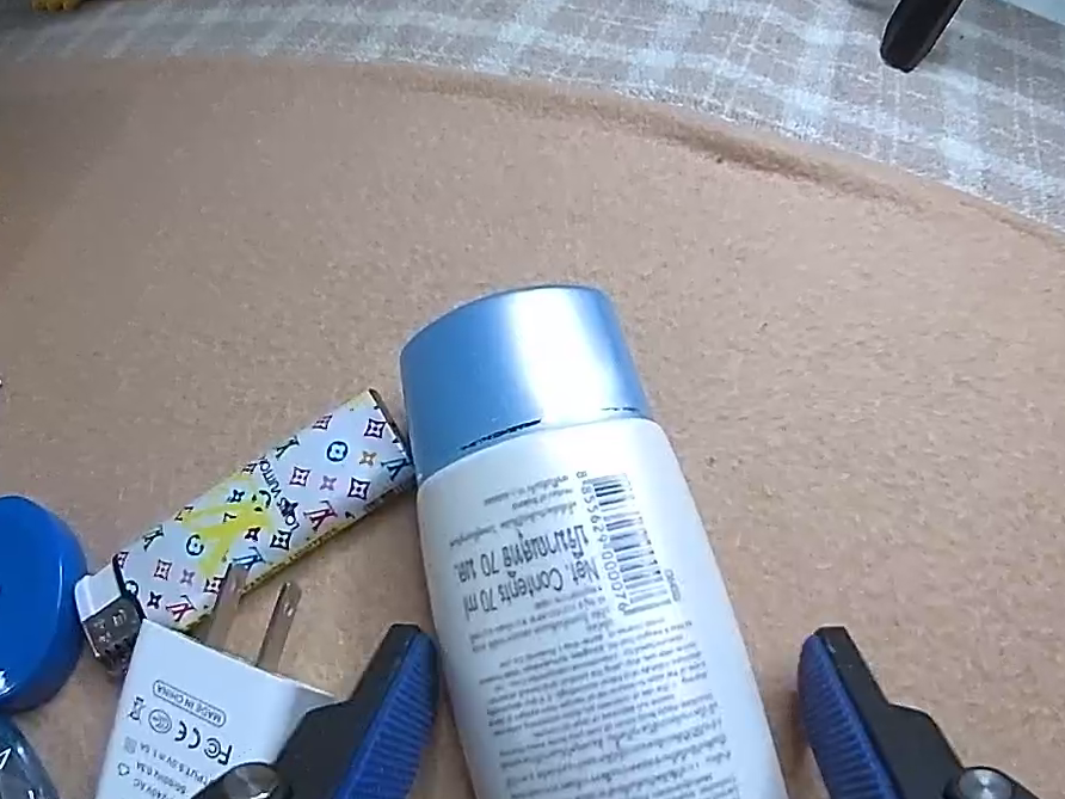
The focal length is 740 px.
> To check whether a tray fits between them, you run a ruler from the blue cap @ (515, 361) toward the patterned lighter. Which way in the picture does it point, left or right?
Left
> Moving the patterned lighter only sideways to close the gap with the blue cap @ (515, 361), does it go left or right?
Right
